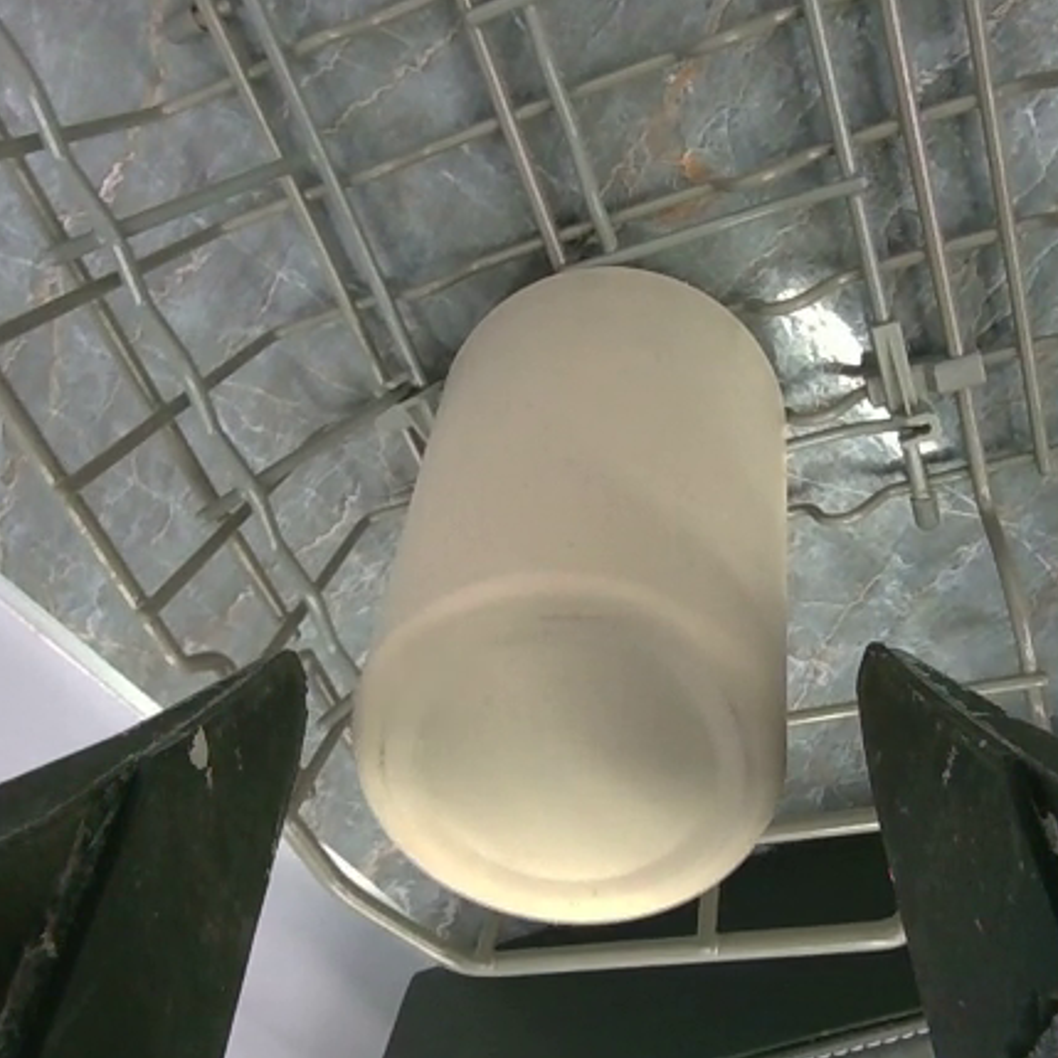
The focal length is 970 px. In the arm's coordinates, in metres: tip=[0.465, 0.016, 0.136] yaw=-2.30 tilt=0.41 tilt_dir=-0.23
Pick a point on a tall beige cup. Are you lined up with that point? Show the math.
Tall beige cup: at (568, 733)
Going straight down, the gripper lands at: (580, 666)
Gap right in the image ~ 0.003 m
Gap up in the image ~ 0.005 m (measured in the arm's xy plane; from this camera angle, the point appears below the landing spot)
Image right, in the arm's axes = (cos(yaw), sin(yaw)) = (cos(-2.30), sin(-2.30)) = (-0.666, -0.746)
Image up, in the arm's axes = (-sin(yaw), cos(yaw)) = (0.746, -0.666)
Move = gap right * image right + gap up * image up = 0.003 * (-0.666, -0.746) + 0.005 * (0.746, -0.666) = (0.002, -0.006) m
New position = tip + move = (0.465, 0.016) + (0.002, -0.006) = (0.467, 0.010) m
Length of the move = sqrt(0.002**2 + (-0.006)**2) = 0.006 m
Lined up (within 0.02 m)? 0.006 < 0.02, so yes
